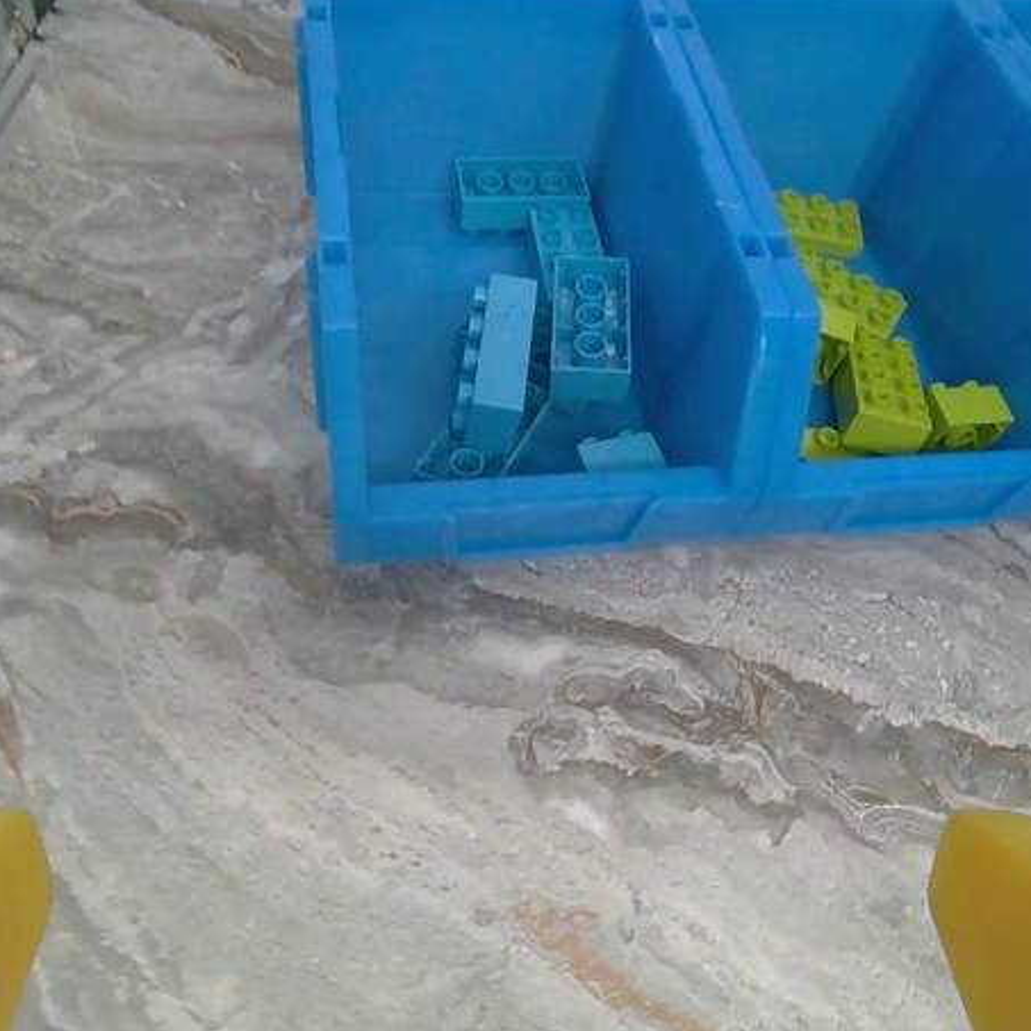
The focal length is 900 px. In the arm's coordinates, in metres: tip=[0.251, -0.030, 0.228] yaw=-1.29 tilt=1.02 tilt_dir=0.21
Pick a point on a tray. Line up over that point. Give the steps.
Tray: pixel (533, 515)
Going straight down, the gripper lands at: (408, 1016)
Offset right in the picture ≈ 0.036 m
Offset up in the picture ≈ 0.153 m
Picture right, in the arm's axes = (cos(yaw), sin(yaw)) = (cos(-1.29), sin(-1.29)) = (0.277, -0.961)
Picture up, in the arm's axes = (-sin(yaw), cos(yaw)) = (0.961, 0.277)
Move = offset right × picture right + offset up × picture up = 0.036 × (0.277, -0.961) + 0.153 × (0.961, 0.277) = (0.157, 0.008) m
New position = tip + move = (0.251, -0.030) + (0.157, 0.008) = (0.408, -0.022) m
Length of the move = √(0.157² + 0.008²) = 0.157 m
Lined up already (within 0.02 m)? 0.157 ≥ 0.02, so no
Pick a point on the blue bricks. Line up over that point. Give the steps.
Blue bricks: pixel (590, 337)
Going straight down, the gripper lands at: (408, 1016)
Offset right in the picture ≈ 0.061 m
Offset up in the picture ≈ 0.236 m
Picture right, in the arm's axes = (cos(yaw), sin(yaw)) = (cos(-1.29), sin(-1.29)) = (0.277, -0.961)
Picture up, in the arm's axes = (-sin(yaw), cos(yaw)) = (0.961, 0.277)
Move = offset right × picture right + offset up × picture up = 0.061 × (0.277, -0.961) + 0.236 × (0.961, 0.277) = (0.244, 0.007) m
New position = tip + move = (0.251, -0.030) + (0.244, 0.007) = (0.495, -0.023) m
Length of the move = √(0.244² + 0.007²) = 0.244 m
Lined up already (within 0.02 m)? 0.244 ≥ 0.02, so no
